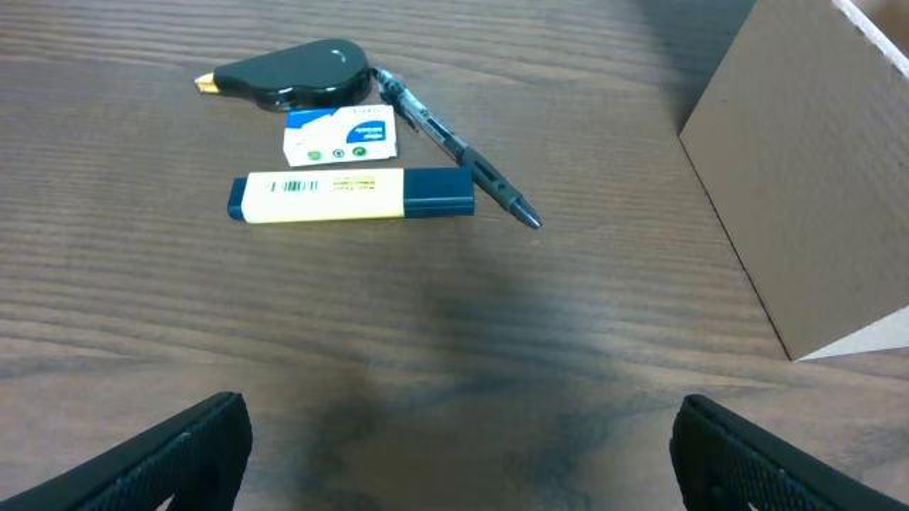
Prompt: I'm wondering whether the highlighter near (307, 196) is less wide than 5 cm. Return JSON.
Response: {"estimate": true}

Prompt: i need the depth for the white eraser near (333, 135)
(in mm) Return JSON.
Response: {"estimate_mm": 233}

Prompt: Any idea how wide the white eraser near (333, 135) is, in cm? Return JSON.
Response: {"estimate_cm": 2.9}

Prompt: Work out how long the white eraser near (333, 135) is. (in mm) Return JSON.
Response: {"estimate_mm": 56}

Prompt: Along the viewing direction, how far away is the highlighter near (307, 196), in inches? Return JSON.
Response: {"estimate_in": 8.4}

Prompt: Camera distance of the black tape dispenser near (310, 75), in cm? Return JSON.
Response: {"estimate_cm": 25.3}

